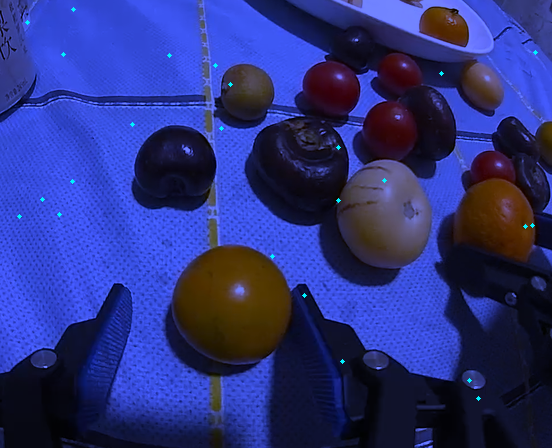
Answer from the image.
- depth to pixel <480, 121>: 9.1 in.
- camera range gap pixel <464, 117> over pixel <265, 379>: 4.3 in.
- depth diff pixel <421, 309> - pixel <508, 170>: -1.0 in.
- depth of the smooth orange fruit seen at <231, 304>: 3.7 in.
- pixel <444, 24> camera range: 8.9 in.
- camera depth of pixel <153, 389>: 4.2 in.
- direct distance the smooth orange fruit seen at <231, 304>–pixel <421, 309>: 3.7 in.
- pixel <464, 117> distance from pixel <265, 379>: 9.0 in.
